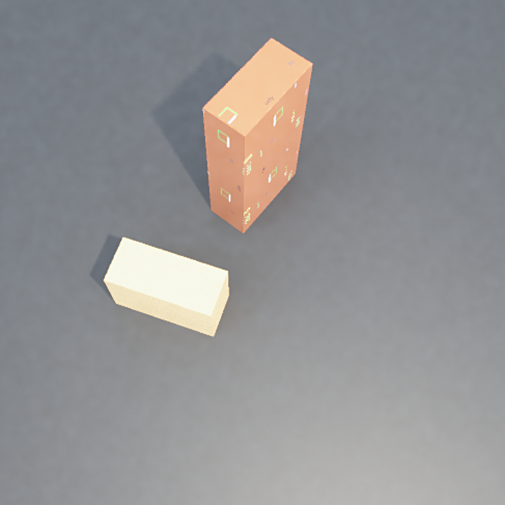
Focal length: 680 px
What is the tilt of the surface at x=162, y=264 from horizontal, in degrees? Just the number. 0
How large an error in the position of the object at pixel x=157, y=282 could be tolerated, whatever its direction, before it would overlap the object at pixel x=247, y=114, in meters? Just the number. 0.049
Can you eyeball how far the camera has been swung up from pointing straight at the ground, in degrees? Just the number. 22
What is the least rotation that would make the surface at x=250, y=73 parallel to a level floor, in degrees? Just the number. 0
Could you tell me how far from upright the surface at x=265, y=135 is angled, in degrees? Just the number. 0
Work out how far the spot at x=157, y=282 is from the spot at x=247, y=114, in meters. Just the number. 0.125
